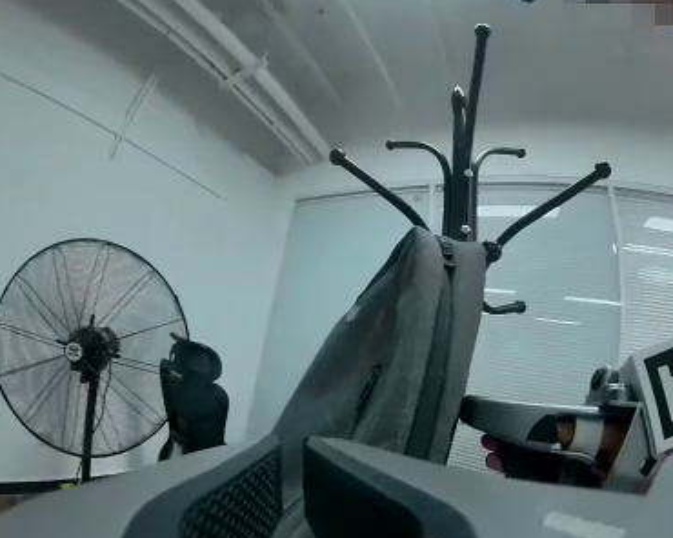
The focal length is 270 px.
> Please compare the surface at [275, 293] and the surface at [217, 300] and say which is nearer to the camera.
the surface at [217, 300]
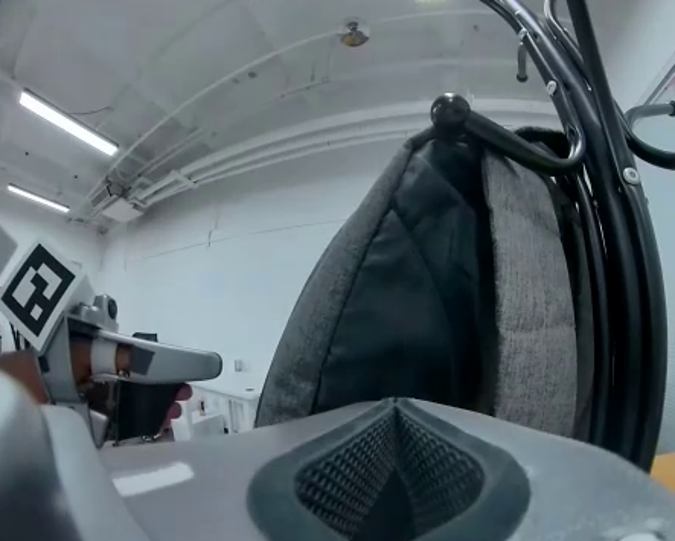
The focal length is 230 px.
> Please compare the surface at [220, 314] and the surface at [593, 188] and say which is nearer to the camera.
the surface at [593, 188]
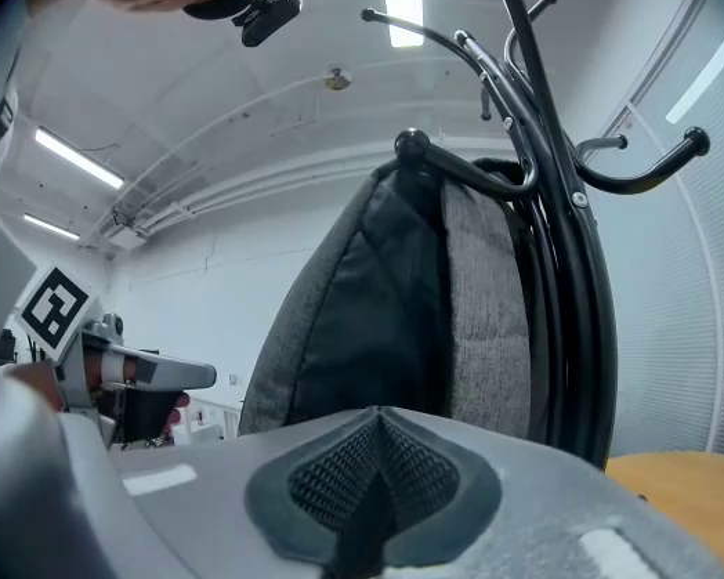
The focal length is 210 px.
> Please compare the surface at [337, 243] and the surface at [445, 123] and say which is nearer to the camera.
the surface at [337, 243]
